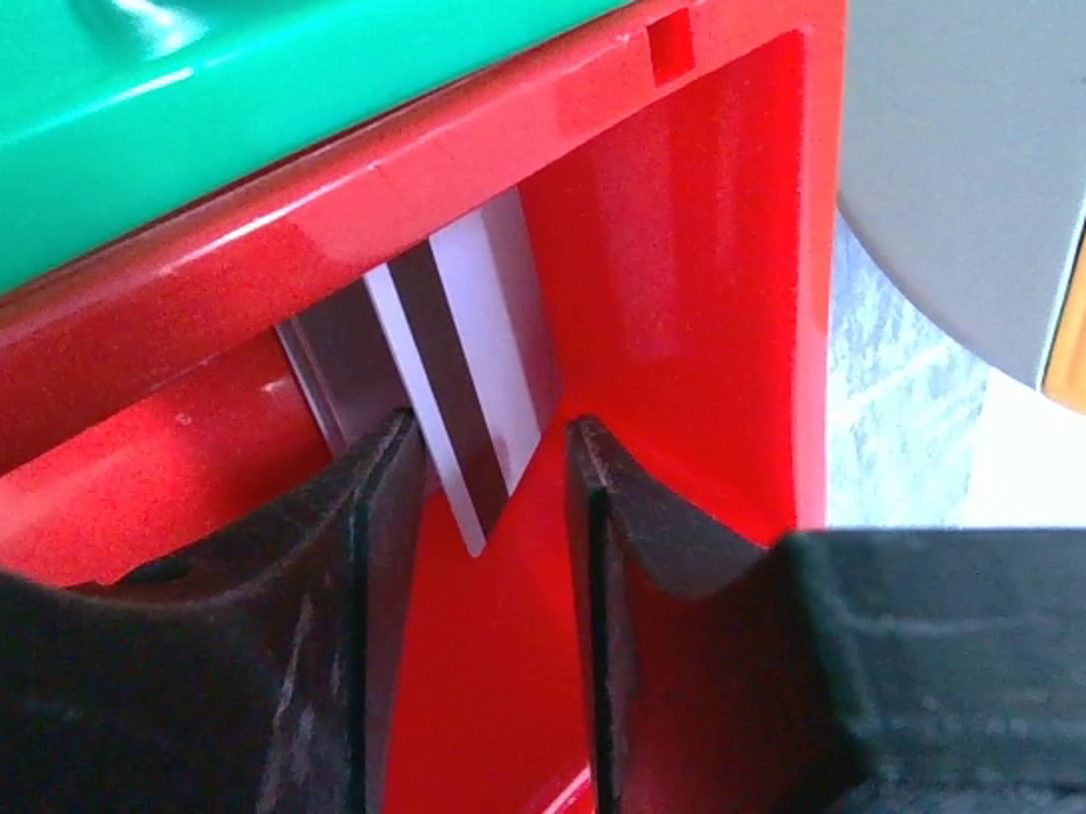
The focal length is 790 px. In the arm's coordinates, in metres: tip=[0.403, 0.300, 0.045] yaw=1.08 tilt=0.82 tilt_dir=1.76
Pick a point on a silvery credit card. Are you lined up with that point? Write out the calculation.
Silvery credit card: at (466, 354)
Where the gripper would land if lowered straight down: (455, 385)
Offset right in the image: about 0.003 m
Offset up in the image: about 0.006 m
Image right, in the arm's axes = (cos(yaw), sin(yaw)) = (cos(1.08), sin(1.08)) = (0.471, 0.882)
Image up, in the arm's axes = (-sin(yaw), cos(yaw)) = (-0.882, 0.471)
Move = offset right * image right + offset up * image up = 0.003 * (0.471, 0.882) + 0.006 * (-0.882, 0.471) = (-0.004, 0.005) m
Target = tip + move = (0.403, 0.300) + (-0.004, 0.005) = (0.399, 0.305) m
Distance to move = sqrt((-0.004)^2 + 0.005^2) = 0.006 m
Lined up (within 0.02 m)? 0.006 < 0.02, so yes
